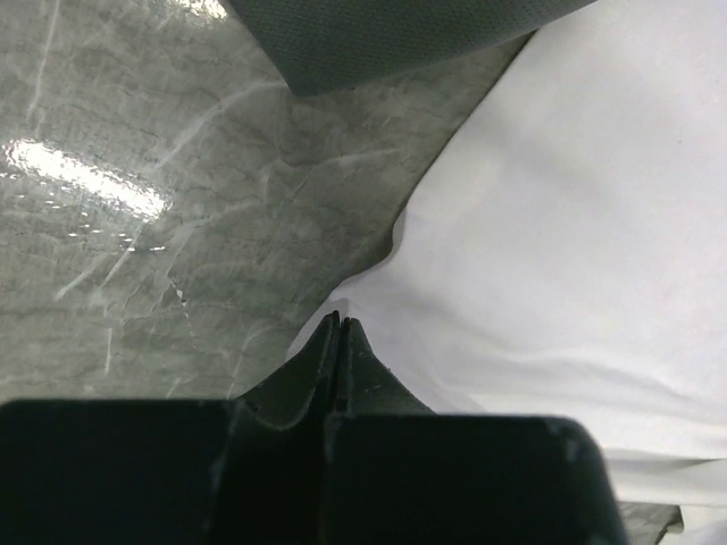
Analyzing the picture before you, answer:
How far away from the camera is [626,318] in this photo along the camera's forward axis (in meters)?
0.22

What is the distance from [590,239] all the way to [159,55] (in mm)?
177

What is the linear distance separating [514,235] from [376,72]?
0.10 m

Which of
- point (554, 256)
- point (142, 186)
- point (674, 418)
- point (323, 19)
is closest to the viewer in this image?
point (323, 19)

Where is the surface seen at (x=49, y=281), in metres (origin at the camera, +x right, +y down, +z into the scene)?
(-0.104, 0.002, 0.146)

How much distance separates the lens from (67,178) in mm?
135

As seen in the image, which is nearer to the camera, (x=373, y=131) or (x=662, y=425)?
(x=373, y=131)

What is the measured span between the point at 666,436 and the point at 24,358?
13.12 inches

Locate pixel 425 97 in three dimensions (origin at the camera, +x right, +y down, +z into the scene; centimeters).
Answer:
(2.2, -6.1, 15.2)

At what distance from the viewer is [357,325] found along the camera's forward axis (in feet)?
0.44

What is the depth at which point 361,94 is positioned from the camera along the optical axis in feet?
0.48

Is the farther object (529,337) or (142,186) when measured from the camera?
(529,337)

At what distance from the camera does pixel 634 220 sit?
194 millimetres

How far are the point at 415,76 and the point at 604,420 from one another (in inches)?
8.54

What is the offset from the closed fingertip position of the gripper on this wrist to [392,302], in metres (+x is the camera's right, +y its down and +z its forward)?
(0.018, -0.007, 0.033)

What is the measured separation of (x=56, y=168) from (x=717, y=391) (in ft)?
1.13

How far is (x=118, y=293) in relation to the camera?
154 mm

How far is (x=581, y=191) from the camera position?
7.12 inches

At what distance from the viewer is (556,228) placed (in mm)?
186

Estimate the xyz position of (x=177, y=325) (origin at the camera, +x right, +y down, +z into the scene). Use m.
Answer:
(-0.068, 0.019, 0.164)

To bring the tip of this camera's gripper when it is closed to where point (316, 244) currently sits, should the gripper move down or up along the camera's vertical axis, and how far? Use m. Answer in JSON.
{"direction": "up", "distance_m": 0.029}

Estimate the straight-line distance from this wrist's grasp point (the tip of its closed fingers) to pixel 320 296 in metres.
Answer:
0.03

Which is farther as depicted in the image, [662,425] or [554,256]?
[662,425]

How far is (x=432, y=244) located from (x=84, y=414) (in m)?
0.15

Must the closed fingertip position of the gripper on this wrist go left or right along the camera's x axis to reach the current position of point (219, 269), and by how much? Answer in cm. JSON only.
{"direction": "left", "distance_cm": 4.5}

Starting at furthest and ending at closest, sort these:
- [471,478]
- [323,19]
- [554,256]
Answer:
[554,256], [323,19], [471,478]

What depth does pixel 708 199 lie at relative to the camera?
0.649ft
